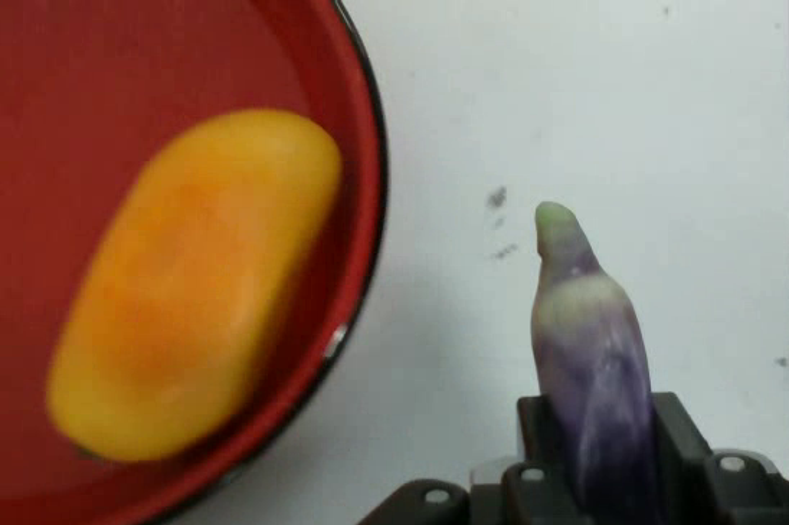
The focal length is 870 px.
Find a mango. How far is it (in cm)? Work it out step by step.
Pixel: (177, 312)
Endpoints: (115, 460), (264, 109)
Size in the image = √((264 - 115)² + (460 - 109)²) = 381 px
Real size ≈ 11.4 cm
Distance = focal length × real size / size in the image = 870 × 11.4 / 381 = 26.0 cm
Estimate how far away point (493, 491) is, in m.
0.161
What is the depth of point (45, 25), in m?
0.296
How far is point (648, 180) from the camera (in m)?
0.309
